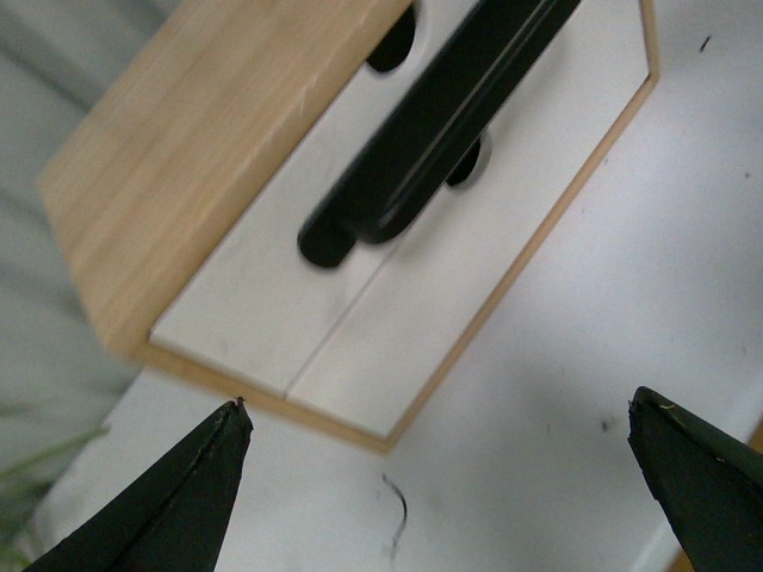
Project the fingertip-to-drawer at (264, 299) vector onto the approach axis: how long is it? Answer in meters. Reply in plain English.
The drawer at (264, 299) is 0.098 meters ahead.
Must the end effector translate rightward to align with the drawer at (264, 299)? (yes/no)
no
